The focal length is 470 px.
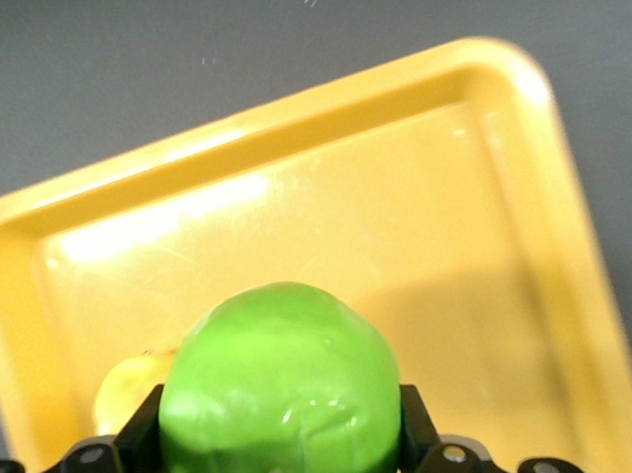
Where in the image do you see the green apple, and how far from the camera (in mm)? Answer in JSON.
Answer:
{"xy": [280, 407], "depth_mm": 115}

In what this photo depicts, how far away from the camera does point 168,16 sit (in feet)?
0.90

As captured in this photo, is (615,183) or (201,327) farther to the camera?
(615,183)

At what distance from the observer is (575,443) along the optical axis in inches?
9.75

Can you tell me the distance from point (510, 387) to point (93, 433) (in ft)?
0.79

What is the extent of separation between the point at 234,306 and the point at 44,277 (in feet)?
0.65

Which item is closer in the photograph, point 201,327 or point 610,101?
point 201,327

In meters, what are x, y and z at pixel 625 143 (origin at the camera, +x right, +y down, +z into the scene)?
(0.165, -0.050, 0.251)

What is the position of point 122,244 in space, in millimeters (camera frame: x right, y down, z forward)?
(-114, 5, 273)

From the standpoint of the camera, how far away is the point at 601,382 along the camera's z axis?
0.739 ft

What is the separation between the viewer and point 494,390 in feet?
0.83

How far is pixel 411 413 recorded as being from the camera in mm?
133

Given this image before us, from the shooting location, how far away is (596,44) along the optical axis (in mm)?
253

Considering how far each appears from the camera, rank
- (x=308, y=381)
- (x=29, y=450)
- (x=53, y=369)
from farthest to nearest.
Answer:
(x=53, y=369), (x=29, y=450), (x=308, y=381)

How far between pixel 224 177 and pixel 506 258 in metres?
0.16

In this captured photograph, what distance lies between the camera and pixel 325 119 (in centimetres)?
24.0

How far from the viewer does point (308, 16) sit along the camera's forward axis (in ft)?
0.87

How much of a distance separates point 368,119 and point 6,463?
0.21 meters
